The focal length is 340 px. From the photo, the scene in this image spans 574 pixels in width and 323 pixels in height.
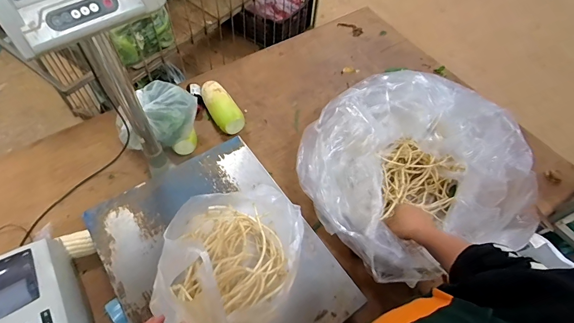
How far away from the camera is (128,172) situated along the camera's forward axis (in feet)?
3.059

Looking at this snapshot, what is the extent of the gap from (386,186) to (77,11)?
2.422 ft

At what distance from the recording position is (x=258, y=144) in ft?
3.287

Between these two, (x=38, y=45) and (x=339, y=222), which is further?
(x=339, y=222)

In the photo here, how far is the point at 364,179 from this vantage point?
79.0 centimetres

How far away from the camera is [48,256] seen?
0.655m

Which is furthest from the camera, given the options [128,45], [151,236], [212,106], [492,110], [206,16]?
[206,16]

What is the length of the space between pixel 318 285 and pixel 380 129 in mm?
385

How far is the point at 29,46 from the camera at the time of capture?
17.28 inches

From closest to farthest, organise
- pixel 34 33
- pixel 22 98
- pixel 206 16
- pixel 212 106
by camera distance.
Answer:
pixel 34 33 < pixel 212 106 < pixel 206 16 < pixel 22 98

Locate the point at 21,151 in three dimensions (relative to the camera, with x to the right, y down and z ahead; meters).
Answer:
(-0.712, -0.026, 0.911)

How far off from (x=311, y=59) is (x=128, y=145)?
2.163ft

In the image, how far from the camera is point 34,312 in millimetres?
593

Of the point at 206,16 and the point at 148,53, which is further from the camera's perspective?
the point at 206,16

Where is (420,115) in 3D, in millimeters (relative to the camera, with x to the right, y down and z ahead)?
(334, -114, 847)

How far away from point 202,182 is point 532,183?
0.717m

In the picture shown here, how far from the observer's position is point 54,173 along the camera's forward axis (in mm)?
897

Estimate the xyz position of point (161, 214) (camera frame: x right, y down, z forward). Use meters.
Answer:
(-0.272, 0.115, 0.737)

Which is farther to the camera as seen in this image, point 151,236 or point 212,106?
point 212,106

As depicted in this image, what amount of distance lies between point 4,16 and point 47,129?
1.718m

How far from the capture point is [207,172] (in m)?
0.804

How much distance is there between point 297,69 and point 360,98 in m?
0.345

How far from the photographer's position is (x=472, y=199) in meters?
0.854
